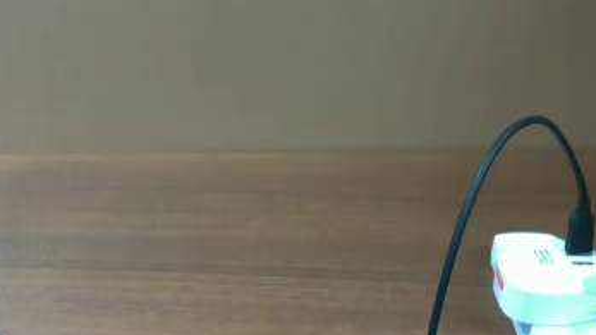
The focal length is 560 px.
Q1. Guess how far the spot at pixel (71, 291) is from the lens. Answer in cm. Answer in a sentence.
A1. The distance from the camera to the spot at pixel (71, 291) is 41.9 cm.

Q2. Depth ordering question: the spot at pixel (504, 55) in front of the spot at pixel (143, 268) relative to the camera?
A2. no

Q3. What's the depth to the spot at pixel (12, 26)? Answer in cm. Answer in a sentence.
A3. Looking through the camera, the spot at pixel (12, 26) is about 60.2 cm away.

Q4. What distance is the spot at pixel (468, 138) from the camera at? Answer in cm. Answer in a sentence.
A4. The spot at pixel (468, 138) appears at a camera distance of 63.0 cm.

Q5. What distance is the spot at pixel (90, 71) from the camera at? Answer in cm. Answer in a sentence.
A5. The camera sees the spot at pixel (90, 71) at a depth of 62.0 cm.

Q6. Let me know the depth of the spot at pixel (14, 36). Answer in cm. Answer in a sentence.
A6. Relative to the camera, the spot at pixel (14, 36) sits at a depth of 60.6 cm.

Q7. Please compute the straight-line distance between the spot at pixel (504, 55) and the spot at pixel (468, 138). Answer in cm. Answer in a sentence.
A7. The distance of the spot at pixel (504, 55) from the spot at pixel (468, 138) is about 9.7 cm.

Q8. Roughly how far is the spot at pixel (90, 71) from the spot at pixel (14, 36) in the actual scene? Answer in cm. Answer in a sentence.
A8. A straight line from the spot at pixel (90, 71) to the spot at pixel (14, 36) would be 8.9 cm long.

